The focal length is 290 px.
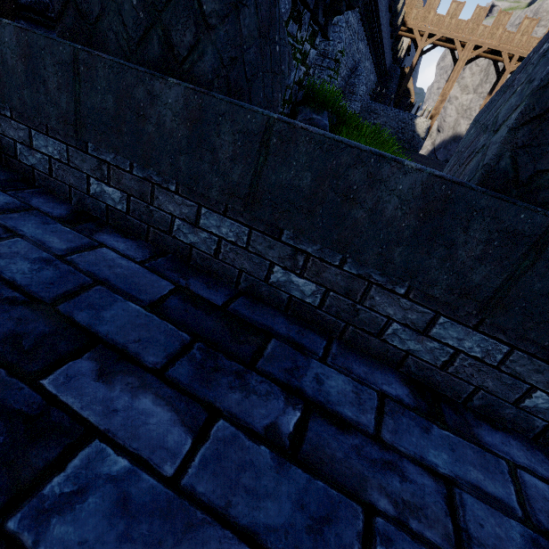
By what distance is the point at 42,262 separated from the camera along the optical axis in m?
1.56

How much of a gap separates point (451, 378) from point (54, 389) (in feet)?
6.14

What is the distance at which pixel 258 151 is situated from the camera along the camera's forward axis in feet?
4.99

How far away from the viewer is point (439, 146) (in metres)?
57.4

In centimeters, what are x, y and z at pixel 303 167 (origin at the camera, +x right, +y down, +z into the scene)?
(15, -55, 147)

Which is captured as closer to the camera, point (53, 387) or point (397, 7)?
point (53, 387)

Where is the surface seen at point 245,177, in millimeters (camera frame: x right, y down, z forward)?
(-164, -547, 1604)

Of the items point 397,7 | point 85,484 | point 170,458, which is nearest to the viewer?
point 85,484

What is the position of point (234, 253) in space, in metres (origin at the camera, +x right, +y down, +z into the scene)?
(-0.25, -0.14, 1.83)

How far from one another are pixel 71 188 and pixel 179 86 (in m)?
1.25

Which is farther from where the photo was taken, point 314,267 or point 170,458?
point 314,267

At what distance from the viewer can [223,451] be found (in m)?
1.02

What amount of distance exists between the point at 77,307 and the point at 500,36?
3760 centimetres

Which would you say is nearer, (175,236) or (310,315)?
(310,315)

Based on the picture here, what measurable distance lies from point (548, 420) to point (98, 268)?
2.57 m

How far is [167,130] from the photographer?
168 centimetres

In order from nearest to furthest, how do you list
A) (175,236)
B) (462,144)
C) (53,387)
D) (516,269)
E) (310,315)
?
(53,387)
(516,269)
(310,315)
(175,236)
(462,144)

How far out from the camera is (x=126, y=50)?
1.89 m

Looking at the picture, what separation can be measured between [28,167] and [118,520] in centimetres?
261

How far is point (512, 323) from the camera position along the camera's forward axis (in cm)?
137

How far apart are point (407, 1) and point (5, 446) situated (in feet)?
126

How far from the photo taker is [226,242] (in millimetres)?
1821

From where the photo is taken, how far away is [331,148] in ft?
4.53
